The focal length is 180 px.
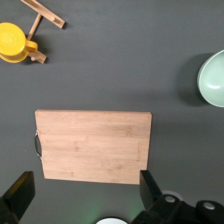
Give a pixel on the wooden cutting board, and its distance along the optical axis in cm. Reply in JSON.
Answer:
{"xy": [94, 145], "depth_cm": 53.5}

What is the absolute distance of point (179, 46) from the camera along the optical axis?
1.486ft

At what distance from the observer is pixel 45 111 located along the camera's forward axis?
508 mm

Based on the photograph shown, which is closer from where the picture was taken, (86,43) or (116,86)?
(86,43)

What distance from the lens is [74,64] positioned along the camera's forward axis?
0.473 metres

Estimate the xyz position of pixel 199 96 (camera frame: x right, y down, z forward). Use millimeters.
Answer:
(229, -41, 491)

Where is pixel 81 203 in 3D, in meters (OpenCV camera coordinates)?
(-0.108, 0.321, 0.622)

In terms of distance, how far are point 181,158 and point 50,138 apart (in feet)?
1.300

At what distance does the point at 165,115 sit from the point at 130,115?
9.7cm

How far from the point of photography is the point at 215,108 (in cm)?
50.0

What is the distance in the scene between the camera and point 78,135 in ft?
1.729

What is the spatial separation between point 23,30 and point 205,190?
27.81 inches

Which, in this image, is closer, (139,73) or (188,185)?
(139,73)

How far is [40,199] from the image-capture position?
0.625 meters

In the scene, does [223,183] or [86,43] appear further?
[223,183]

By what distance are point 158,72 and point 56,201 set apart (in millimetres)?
547

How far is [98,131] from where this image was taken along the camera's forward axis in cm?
52.0

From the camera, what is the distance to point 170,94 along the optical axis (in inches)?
19.34
